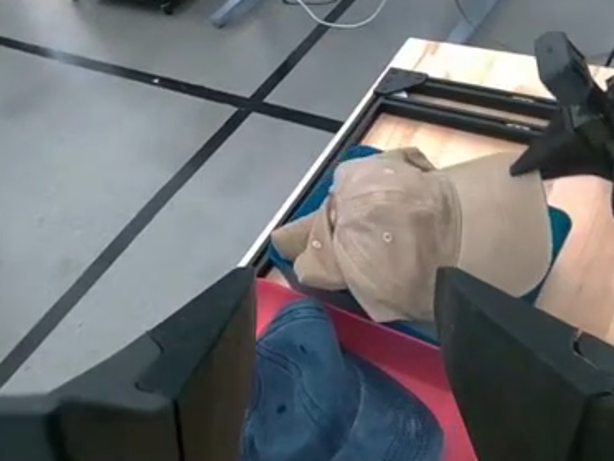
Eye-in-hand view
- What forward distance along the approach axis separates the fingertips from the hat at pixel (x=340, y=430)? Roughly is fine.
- 247 mm
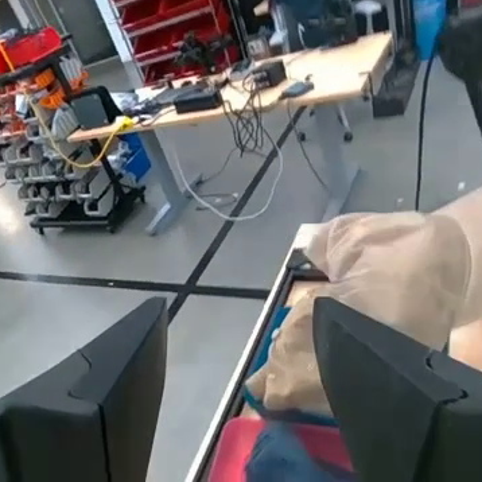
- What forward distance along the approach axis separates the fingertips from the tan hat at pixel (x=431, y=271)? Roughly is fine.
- 225 mm
